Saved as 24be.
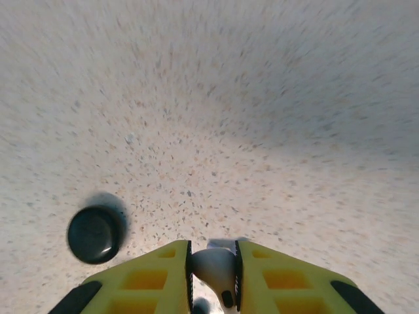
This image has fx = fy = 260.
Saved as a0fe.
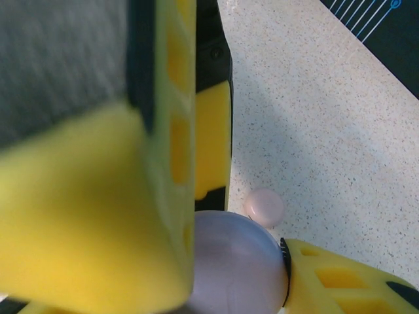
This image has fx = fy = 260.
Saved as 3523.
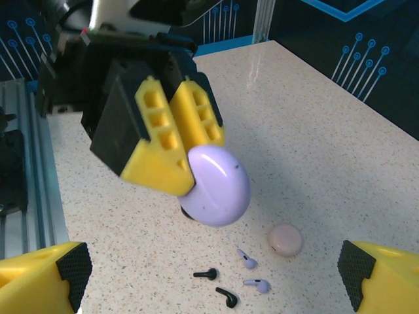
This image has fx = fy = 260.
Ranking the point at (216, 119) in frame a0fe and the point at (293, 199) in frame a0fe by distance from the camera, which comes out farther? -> point at (293, 199) in frame a0fe
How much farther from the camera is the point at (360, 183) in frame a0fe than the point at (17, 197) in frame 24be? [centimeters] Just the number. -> 13.5
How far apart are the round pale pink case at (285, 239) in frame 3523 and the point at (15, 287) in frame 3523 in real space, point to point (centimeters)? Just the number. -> 36.3
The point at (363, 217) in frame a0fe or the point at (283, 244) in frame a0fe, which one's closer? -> point at (283, 244) in frame a0fe
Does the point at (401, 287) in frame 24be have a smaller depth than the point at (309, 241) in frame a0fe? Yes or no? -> Yes
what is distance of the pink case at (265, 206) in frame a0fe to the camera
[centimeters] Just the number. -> 31.2
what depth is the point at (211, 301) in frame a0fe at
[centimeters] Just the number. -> 6.9
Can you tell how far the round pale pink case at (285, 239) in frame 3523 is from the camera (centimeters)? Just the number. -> 37.6
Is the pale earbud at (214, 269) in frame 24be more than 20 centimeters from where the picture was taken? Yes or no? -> No
